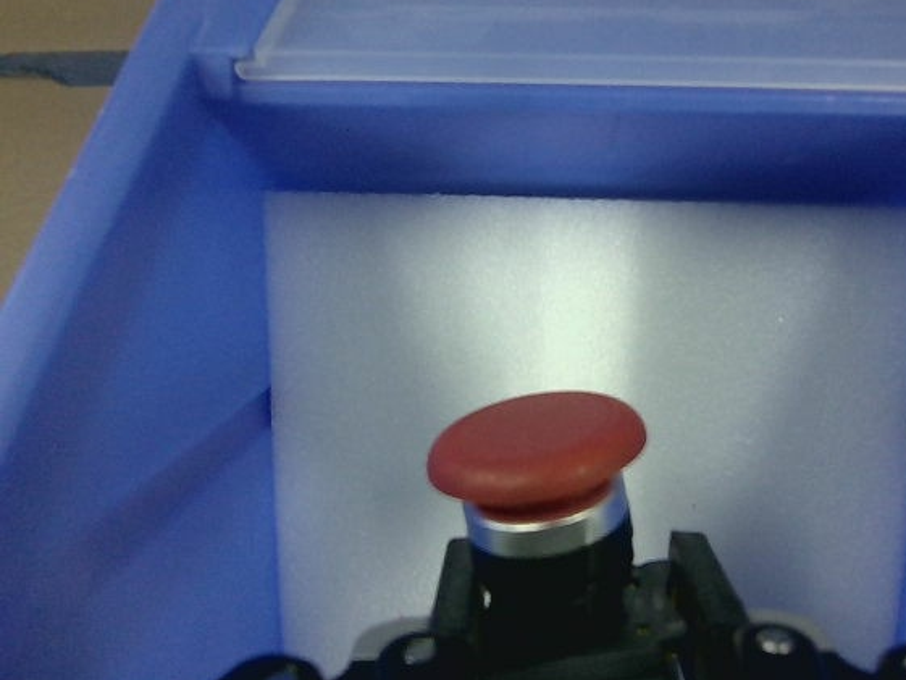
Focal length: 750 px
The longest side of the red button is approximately 4 centimetres.
